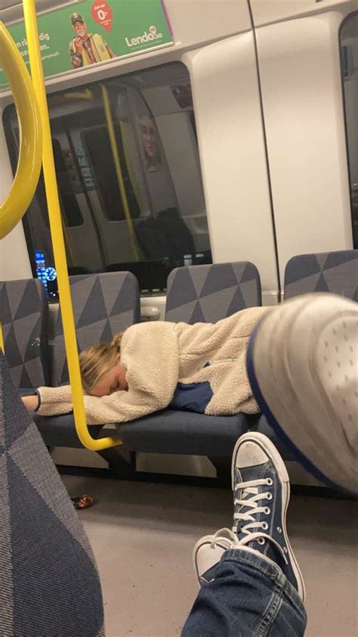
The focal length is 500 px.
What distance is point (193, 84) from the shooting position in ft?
7.89

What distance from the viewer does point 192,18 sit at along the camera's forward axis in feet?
7.51

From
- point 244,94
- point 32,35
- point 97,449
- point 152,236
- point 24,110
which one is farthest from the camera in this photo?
point 152,236

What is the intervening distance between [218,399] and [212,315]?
61cm

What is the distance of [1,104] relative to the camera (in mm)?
2982

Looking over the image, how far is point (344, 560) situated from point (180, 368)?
0.86 metres

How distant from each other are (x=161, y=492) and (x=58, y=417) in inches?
22.8

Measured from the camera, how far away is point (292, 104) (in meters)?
2.22

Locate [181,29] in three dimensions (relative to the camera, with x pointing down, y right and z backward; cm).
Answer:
(-136, 1, -233)

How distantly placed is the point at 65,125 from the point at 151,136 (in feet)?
1.94

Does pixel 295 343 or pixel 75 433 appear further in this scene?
pixel 75 433

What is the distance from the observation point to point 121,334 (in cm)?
215

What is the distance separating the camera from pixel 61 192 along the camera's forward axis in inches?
124

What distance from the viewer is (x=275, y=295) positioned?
242 centimetres

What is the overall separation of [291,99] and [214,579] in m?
1.98

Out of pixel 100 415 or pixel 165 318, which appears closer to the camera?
pixel 100 415

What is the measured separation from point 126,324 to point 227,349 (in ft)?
2.26

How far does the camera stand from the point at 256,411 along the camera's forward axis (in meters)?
1.71

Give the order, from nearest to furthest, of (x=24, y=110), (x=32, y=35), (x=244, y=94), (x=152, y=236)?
(x=24, y=110), (x=32, y=35), (x=244, y=94), (x=152, y=236)

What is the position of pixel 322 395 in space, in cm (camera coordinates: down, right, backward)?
(10, 19, -66)

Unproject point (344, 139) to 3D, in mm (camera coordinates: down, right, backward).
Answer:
(-794, 737, -2201)

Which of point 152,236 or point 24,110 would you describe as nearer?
point 24,110

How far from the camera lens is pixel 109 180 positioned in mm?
3012
